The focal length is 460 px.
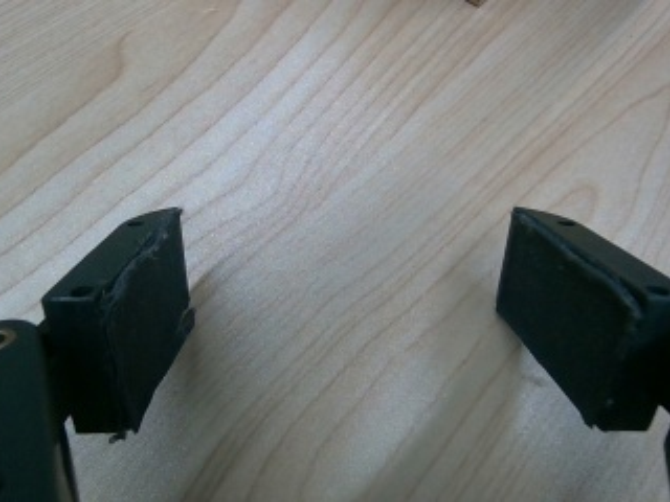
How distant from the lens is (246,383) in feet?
0.310

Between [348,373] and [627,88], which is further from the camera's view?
[627,88]

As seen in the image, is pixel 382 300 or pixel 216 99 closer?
pixel 382 300

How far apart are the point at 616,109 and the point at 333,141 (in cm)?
8.1

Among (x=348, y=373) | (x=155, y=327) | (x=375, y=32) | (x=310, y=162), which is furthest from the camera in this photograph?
(x=375, y=32)

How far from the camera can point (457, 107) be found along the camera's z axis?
0.130 metres

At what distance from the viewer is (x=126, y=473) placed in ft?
0.282

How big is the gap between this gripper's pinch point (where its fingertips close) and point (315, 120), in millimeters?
42

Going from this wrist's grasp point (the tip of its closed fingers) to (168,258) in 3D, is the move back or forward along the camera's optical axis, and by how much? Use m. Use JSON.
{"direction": "back", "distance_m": 0.033}

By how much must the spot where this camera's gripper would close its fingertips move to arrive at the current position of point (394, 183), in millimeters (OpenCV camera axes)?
(11, -20, 6)

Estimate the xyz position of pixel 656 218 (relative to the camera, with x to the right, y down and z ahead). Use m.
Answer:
(0.080, -0.008, 0.117)

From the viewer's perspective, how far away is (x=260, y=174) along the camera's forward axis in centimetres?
11.7

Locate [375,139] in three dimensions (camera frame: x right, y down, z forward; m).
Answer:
(0.011, -0.030, 0.124)

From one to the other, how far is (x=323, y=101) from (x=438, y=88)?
34mm

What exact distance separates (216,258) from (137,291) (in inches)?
1.62

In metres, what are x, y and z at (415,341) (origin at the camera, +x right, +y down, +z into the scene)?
(0.017, 0.020, 0.100)

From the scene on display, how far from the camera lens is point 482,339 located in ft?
0.333

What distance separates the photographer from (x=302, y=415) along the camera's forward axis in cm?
9.2

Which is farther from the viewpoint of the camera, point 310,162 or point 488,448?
point 310,162

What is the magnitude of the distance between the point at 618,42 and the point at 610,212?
0.210 feet

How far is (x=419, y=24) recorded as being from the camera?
144 millimetres

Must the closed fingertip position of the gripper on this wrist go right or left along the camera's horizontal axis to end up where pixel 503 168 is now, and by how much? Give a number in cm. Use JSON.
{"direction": "right", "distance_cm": 4.0}

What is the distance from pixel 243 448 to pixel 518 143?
10.3 cm

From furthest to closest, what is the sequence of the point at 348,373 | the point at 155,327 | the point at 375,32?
the point at 375,32
the point at 348,373
the point at 155,327

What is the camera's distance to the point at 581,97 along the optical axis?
134 mm

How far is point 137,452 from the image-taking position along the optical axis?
0.088 meters
